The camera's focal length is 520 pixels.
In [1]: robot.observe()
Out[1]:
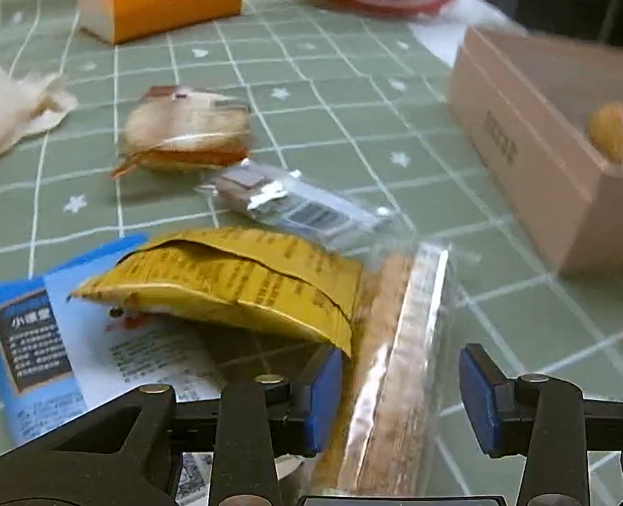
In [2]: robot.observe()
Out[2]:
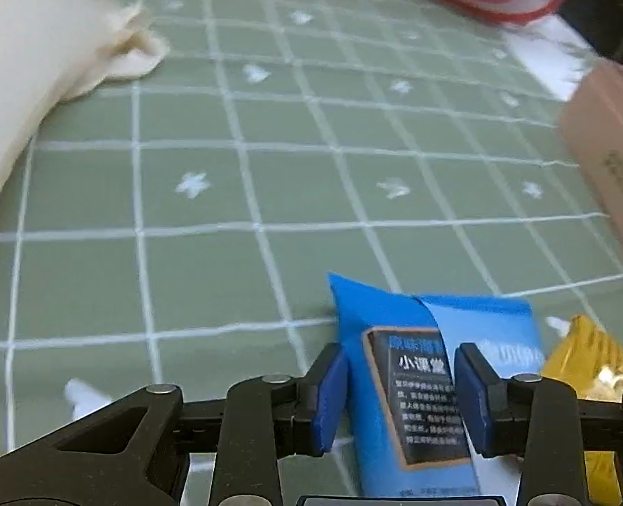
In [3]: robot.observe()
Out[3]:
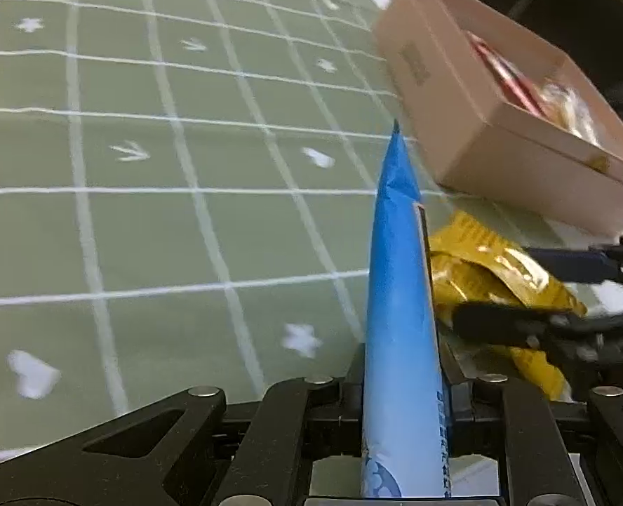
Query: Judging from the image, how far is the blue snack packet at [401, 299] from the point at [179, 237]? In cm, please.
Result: Around 10.7 centimeters, point to point.
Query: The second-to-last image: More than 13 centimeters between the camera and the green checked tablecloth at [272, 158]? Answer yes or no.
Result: yes
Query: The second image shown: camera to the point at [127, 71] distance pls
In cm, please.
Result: It's about 26.6 centimeters away.
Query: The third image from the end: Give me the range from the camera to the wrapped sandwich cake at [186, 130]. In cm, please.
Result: Roughly 29.3 centimeters from the viewpoint.
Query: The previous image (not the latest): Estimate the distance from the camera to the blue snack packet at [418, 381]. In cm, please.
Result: Its depth is about 14.5 centimeters.
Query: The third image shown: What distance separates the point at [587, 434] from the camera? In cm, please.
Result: It's 8.5 centimeters away.
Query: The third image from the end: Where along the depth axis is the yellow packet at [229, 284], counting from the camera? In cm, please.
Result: Approximately 18.3 centimeters.
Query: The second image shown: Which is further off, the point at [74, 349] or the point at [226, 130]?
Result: The point at [226, 130] is more distant.
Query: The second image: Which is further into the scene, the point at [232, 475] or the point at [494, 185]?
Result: That would be the point at [494, 185].
